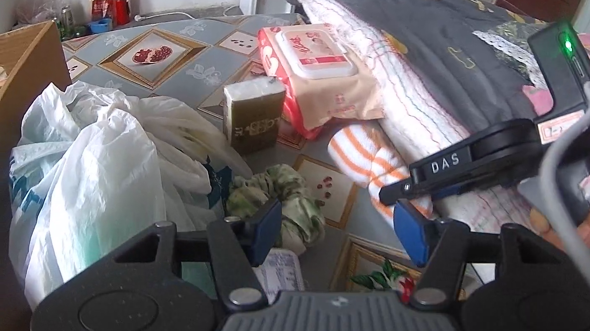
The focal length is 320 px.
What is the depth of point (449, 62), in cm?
47.0
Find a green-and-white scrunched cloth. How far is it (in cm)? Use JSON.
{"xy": [304, 221], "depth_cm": 22.4}
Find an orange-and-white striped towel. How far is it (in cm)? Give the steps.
Position in the image: (364, 155)
Edge pixels: (358, 184), (395, 150)
Apparent size = sqrt((395 - 358)^2 + (184 - 150)^2) = 50 px
Actual size: about 4.8 cm
Depth = focal length * actual size / apparent size = 320 * 4.8 / 50 = 30.7 cm
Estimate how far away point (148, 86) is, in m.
0.352
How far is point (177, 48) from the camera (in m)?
0.425
